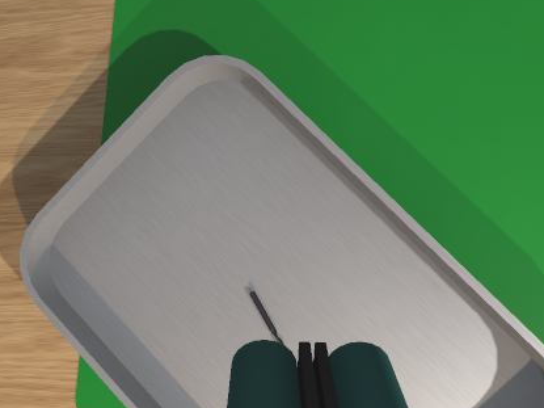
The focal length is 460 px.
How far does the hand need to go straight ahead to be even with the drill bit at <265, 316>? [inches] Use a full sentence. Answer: Projected onto the approach axis, the distance from the fingertips to the drill bit at <265, 316> comes to 5.3 in.
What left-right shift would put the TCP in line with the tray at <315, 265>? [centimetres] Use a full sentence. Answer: Seen from the wrist camera, the tray at <315, 265> is offset from the fingertips by 1.8 cm right.
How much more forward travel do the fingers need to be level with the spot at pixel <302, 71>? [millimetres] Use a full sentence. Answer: Depth-wise, along the approach, the spot at pixel <302, 71> lies in front of the fingers by 199 mm.
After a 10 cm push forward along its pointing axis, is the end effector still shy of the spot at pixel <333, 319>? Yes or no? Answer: Yes.
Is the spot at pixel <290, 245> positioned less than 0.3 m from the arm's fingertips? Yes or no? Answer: Yes.
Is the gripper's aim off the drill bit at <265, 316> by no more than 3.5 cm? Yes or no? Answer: No.
